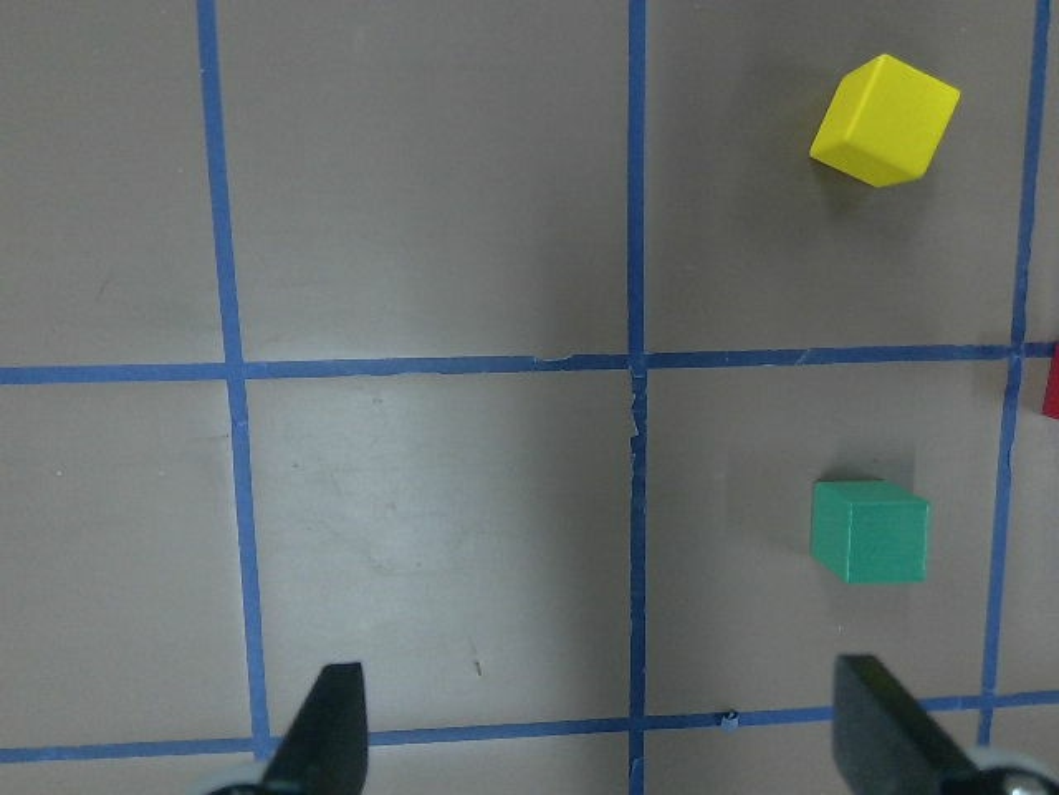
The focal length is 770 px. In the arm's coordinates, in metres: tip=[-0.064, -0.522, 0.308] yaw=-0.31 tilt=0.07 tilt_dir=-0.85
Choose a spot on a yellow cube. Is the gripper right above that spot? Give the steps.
Yellow cube: at (887, 116)
Where the gripper would land: (521, 420)
Offset right in the image ≈ 0.196 m
Offset up in the image ≈ 0.170 m
Image right, in the arm's axes = (cos(yaw), sin(yaw)) = (cos(-0.31), sin(-0.31)) = (0.952, -0.305)
Image up, in the arm's axes = (-sin(yaw), cos(yaw)) = (0.305, 0.952)
Move = offset right × image right + offset up × image up = 0.196 × (0.952, -0.305) + 0.170 × (0.305, 0.952) = (0.238, 0.102) m
Target = tip + move = (-0.064, -0.522) + (0.238, 0.102) = (0.174, -0.420) m
Distance to move = √(0.238² + 0.102²) = 0.259 m
Lined up (within 0.02 m)? 0.259 ≥ 0.02, so no
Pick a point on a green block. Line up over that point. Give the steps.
Green block: at (869, 525)
Where the gripper would land: (521, 420)
Offset right in the image ≈ 0.198 m
Offset up in the image ≈ -0.057 m
Image right, in the arm's axes = (cos(yaw), sin(yaw)) = (cos(-0.31), sin(-0.31)) = (0.952, -0.305)
Image up, in the arm's axes = (-sin(yaw), cos(yaw)) = (0.305, 0.952)
Move = offset right × image right + offset up × image up = 0.198 × (0.952, -0.305) + (-0.057) × (0.305, 0.952) = (0.171, -0.115) m
Target = tip + move = (-0.064, -0.522) + (0.171, -0.115) = (0.107, -0.637) m
Distance to move = √(0.171² + (-0.115)²) = 0.206 m
Lined up to begin with (within 0.02 m)? 0.206 ≥ 0.02, so no
